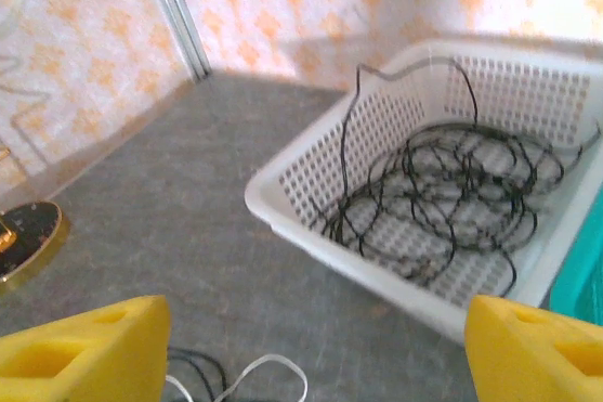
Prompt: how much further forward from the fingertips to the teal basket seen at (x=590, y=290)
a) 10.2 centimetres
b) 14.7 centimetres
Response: b

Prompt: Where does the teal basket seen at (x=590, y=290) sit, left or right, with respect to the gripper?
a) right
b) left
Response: a

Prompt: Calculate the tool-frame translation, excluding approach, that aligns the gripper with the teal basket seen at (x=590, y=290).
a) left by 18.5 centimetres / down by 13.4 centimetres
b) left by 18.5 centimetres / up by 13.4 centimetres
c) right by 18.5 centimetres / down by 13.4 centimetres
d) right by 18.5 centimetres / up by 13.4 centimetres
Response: c

